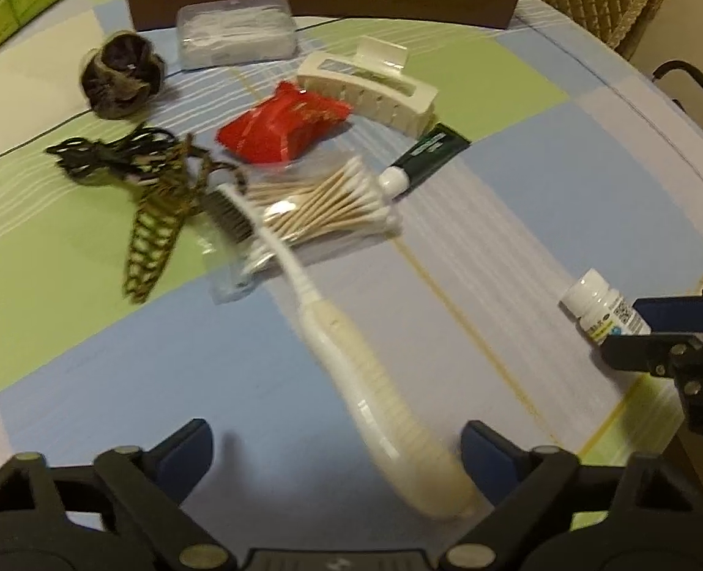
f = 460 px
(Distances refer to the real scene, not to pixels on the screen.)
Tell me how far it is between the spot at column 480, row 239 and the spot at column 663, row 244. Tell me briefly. The distance is about 14.7 cm.
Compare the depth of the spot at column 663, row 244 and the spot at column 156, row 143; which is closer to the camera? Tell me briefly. Closer: the spot at column 156, row 143
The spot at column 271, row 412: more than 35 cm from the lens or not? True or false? false
